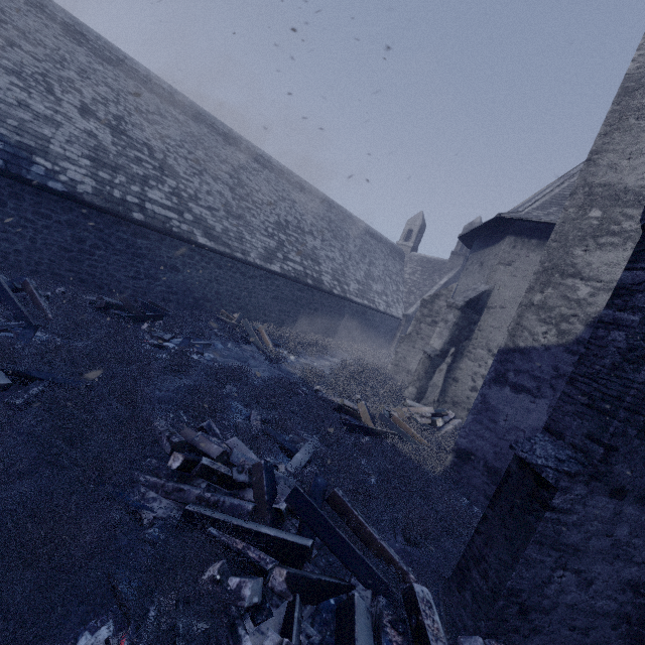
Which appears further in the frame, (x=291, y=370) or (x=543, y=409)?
(x=291, y=370)

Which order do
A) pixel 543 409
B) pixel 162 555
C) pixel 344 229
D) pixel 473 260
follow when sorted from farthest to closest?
pixel 344 229
pixel 473 260
pixel 543 409
pixel 162 555

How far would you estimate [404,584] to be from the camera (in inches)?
146

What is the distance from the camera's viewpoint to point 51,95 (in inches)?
389

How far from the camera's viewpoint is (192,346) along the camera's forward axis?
9031 millimetres

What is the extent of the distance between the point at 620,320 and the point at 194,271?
11.9m

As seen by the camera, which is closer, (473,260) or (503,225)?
(503,225)

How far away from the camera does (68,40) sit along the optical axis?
38.2ft

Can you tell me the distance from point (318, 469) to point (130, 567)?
2.88 meters

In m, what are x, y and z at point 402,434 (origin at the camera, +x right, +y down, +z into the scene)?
(1.92, 2.69, 7.72)

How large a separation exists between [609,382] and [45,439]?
245 inches

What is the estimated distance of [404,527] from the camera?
4633 mm

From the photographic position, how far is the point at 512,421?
20.7 feet

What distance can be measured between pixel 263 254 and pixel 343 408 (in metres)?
8.78

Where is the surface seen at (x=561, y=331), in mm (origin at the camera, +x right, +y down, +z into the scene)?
(4502, 161, 6066)

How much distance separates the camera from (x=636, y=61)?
20.0 feet

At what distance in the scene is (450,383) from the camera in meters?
11.3

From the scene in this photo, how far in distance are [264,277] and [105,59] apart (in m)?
10.4

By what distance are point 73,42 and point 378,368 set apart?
1722cm

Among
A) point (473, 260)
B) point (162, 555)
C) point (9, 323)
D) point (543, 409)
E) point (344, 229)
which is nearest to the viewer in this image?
point (162, 555)

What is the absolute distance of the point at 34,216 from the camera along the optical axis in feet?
28.3

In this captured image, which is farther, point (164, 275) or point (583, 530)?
point (164, 275)

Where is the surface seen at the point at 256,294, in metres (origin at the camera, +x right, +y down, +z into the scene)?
(-2.92, -1.22, 14.24)
